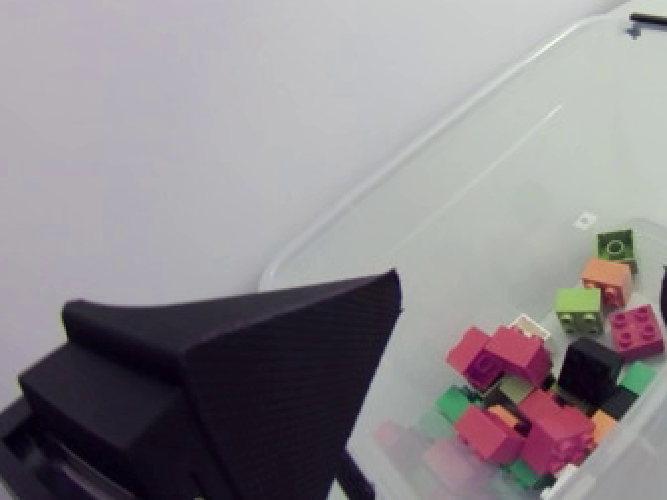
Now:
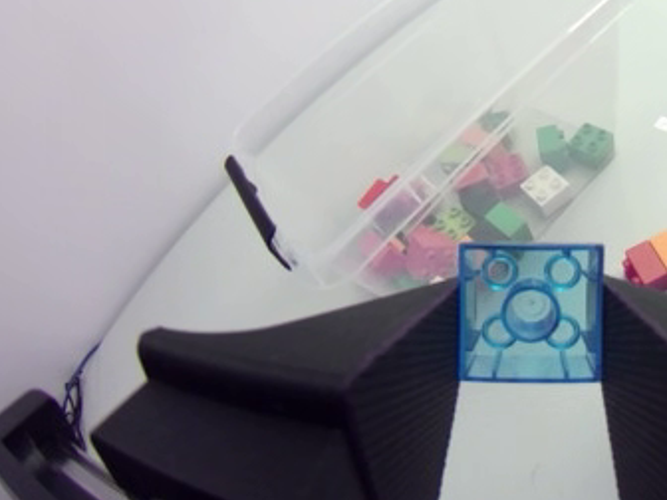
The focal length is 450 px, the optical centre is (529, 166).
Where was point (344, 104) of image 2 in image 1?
[430, 230]
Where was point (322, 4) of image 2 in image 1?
[374, 84]
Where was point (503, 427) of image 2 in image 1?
out of view
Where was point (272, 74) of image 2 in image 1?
[312, 165]
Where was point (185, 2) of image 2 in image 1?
[206, 68]
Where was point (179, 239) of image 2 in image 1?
hidden
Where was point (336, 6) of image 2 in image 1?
[390, 87]
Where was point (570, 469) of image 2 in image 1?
out of view
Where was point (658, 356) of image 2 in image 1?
on the gripper
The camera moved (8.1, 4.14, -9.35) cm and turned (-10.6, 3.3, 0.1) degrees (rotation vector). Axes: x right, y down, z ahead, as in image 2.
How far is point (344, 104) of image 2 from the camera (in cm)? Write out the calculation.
Same point in image 1: (430, 230)
Lens distortion: too large to triangulate
Depth by eye ≈ 34.9 cm
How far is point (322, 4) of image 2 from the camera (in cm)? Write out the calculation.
Same point in image 1: (374, 84)
Lens distortion: too large to triangulate
Depth by eye ≈ 57.2 cm
